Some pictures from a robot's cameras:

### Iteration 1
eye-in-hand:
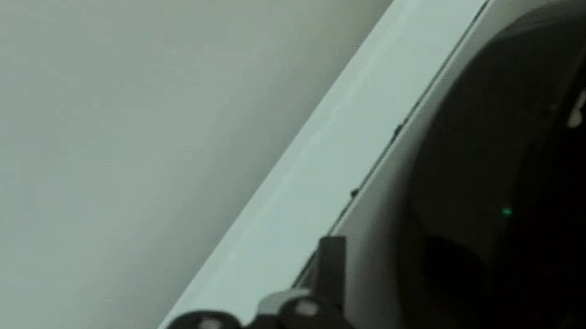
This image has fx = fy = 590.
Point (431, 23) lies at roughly one hundred eighty millimetres from the camera.
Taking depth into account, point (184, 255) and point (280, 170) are forty-six millimetres apart.
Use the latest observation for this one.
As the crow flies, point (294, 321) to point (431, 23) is one hundred six millimetres.

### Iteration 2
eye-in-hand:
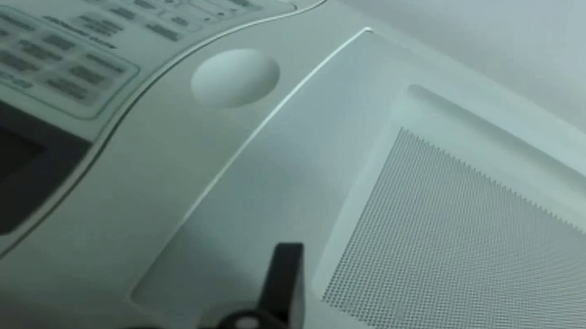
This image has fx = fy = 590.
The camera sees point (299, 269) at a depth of one hundred forty-four millimetres.
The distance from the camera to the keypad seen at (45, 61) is two hundred twenty-six millimetres.
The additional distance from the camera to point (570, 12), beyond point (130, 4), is sixty-two millimetres.
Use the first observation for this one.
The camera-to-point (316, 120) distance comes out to one hundred eighty-nine millimetres.
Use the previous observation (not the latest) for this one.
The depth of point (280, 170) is one hundred eighty-six millimetres.
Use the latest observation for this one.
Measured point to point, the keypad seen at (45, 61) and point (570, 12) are two hundred eighty-three millimetres apart.
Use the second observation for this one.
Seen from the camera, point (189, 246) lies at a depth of one hundred seventy-six millimetres.
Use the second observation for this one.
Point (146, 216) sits one hundred seventy-seven millimetres from the camera.
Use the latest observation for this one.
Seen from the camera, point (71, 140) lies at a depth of one hundred ninety-five millimetres.
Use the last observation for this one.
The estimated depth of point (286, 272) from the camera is one hundred forty millimetres.
